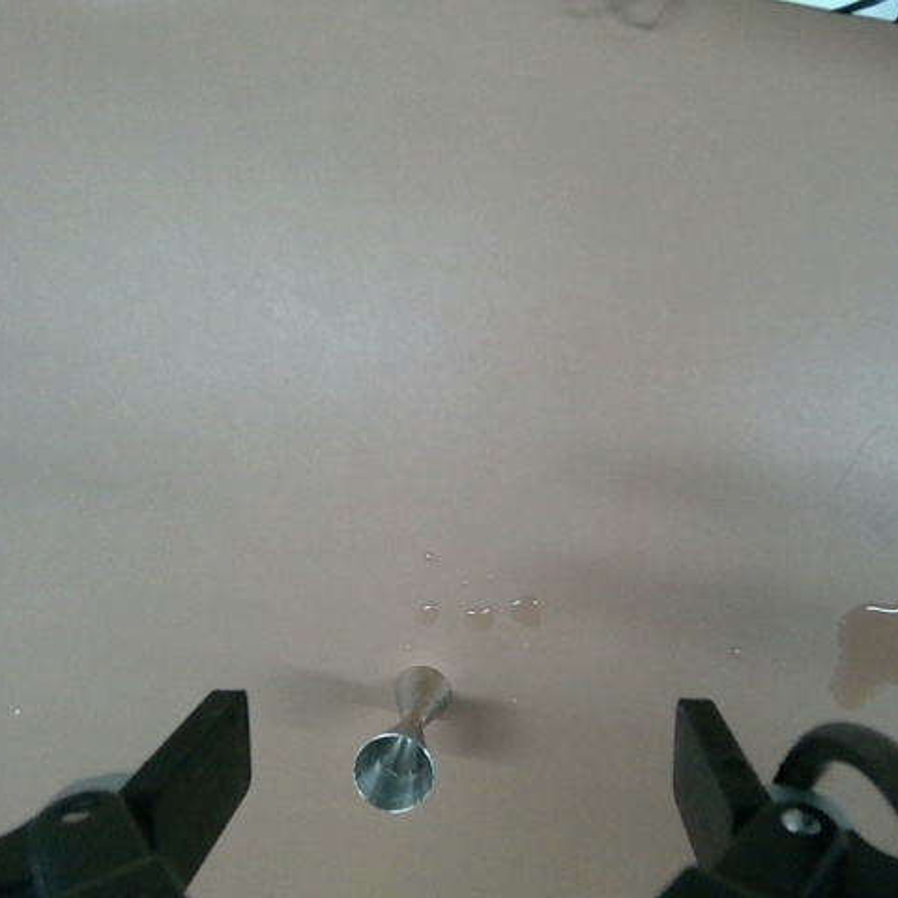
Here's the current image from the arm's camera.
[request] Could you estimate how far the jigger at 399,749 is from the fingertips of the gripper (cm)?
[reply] 31.4
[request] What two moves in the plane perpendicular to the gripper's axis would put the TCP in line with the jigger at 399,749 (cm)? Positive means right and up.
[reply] (-5.7, -14.4)
